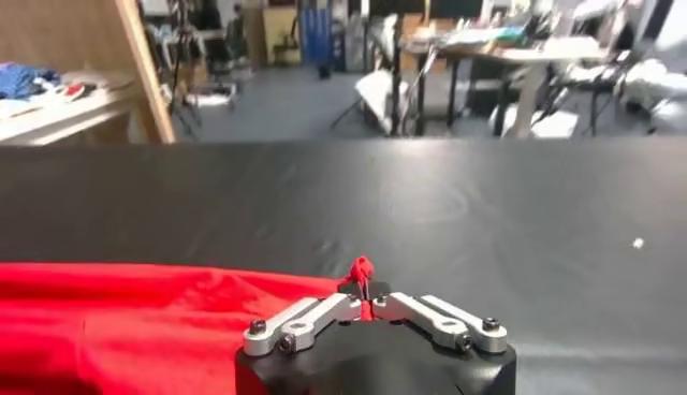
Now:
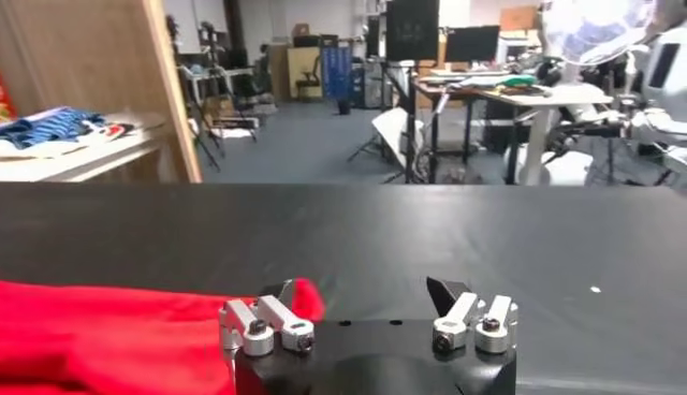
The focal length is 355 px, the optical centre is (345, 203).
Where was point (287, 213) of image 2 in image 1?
[273, 172]
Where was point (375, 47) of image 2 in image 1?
[356, 6]
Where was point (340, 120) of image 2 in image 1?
[321, 85]
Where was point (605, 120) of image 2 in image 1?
[598, 77]
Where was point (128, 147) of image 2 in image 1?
[90, 109]
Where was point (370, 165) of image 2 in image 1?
[354, 131]
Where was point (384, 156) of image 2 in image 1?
[367, 121]
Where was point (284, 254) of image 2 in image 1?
[274, 217]
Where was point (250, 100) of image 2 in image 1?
[225, 66]
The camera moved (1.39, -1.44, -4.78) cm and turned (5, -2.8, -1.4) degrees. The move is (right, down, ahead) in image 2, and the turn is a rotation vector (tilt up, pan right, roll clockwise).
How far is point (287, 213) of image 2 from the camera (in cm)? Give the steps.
Match in image 1: (273, 172)
Lens distortion: small
Without the rotation = (273, 172) rotated by (-5, 2.8, 1.4) degrees = (292, 202)
Shift in y = 202 - 213 = -11 px
Pixels from centre = 202 - 203 = -1 px
Depth = (focal length * move down - pixels from centre * move ahead) / shift = (355 * (-1.44) - (-1) * (-4.78)) / (-11) = (-511.2 - 4.78) / (-11) = -515.98 / (-11) = 46.9 cm
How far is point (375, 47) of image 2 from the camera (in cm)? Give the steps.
Match in image 1: (356, 6)
Lens distortion: small
Without the rotation = (356, 6) rotated by (-5, 2.8, 1.4) degrees = (377, 45)
Shift in x = 377 - 375 = 2 px, too small to triangulate
Depth by eye ~ 281.6 cm
